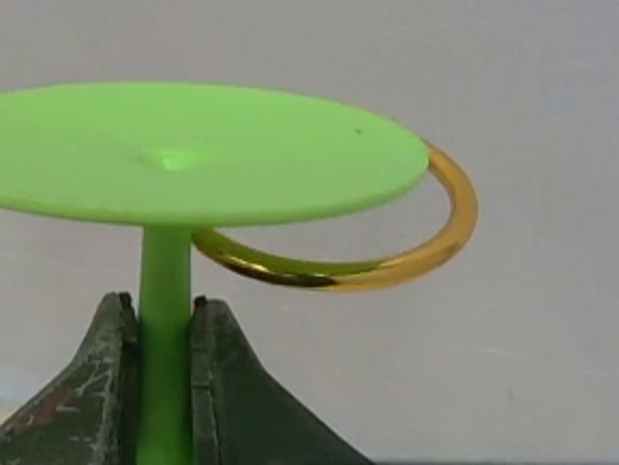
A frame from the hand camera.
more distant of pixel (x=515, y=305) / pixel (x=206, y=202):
pixel (x=515, y=305)
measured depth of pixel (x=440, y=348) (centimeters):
41
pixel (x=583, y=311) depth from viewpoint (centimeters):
38
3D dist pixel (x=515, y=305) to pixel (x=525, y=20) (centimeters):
13
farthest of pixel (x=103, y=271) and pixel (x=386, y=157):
pixel (x=103, y=271)
